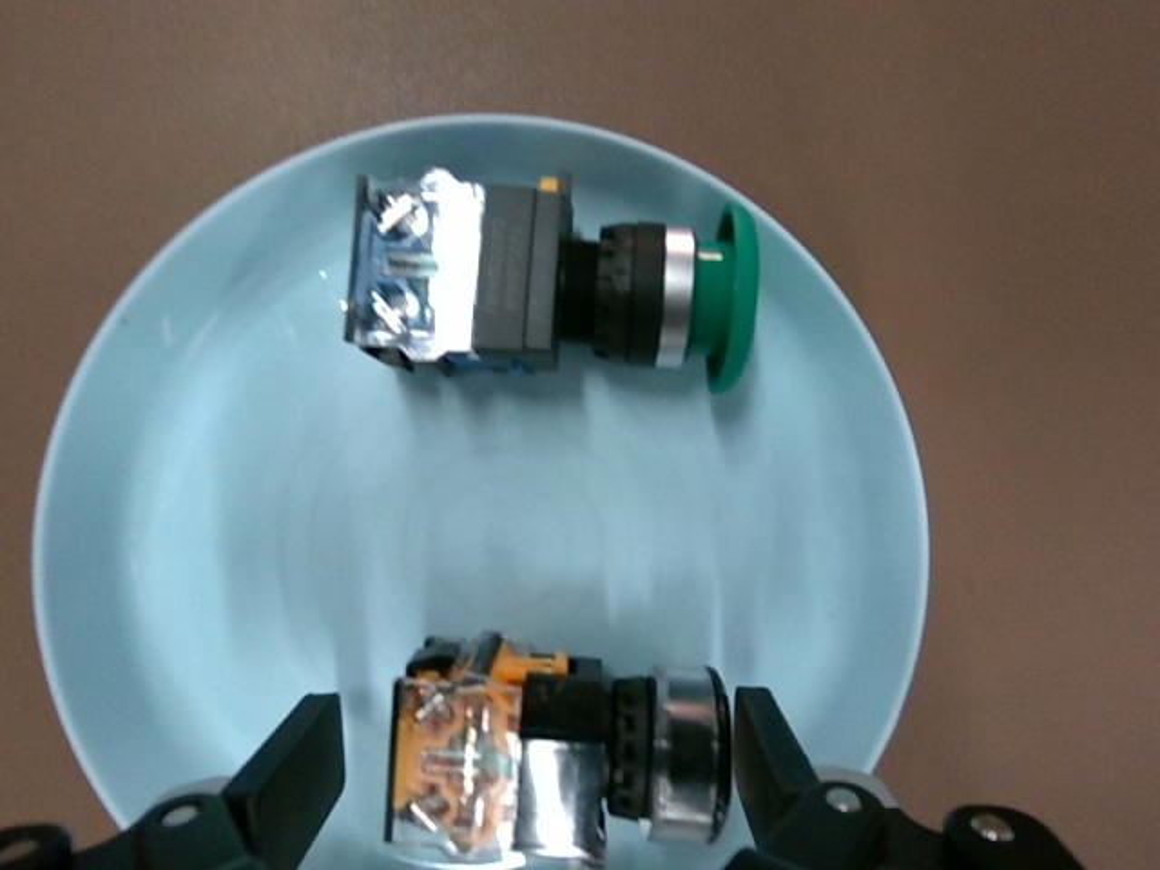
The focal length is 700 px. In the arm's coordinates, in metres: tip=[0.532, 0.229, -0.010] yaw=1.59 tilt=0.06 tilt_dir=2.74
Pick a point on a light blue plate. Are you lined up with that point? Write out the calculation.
Light blue plate: pixel (272, 508)
Where the gripper would land: (541, 708)
Offset right in the picture ~ -0.060 m
Offset up in the picture ~ 0.049 m
Picture right, in the arm's axes = (cos(yaw), sin(yaw)) = (cos(1.59), sin(1.59)) = (-0.019, 1.000)
Picture up, in the arm's axes = (-sin(yaw), cos(yaw)) = (-1.000, -0.019)
Move = offset right * picture right + offset up * picture up = -0.060 * (-0.019, 1.000) + 0.049 * (-1.000, -0.019) = (-0.048, -0.061) m
Goal = tip + move = (0.532, 0.229) + (-0.048, -0.061) = (0.484, 0.168) m
Length of the move = sqrt((-0.048)**2 + (-0.061)**2) = 0.078 m
Lined up (within 0.02 m)? 0.078 >= 0.02, so no
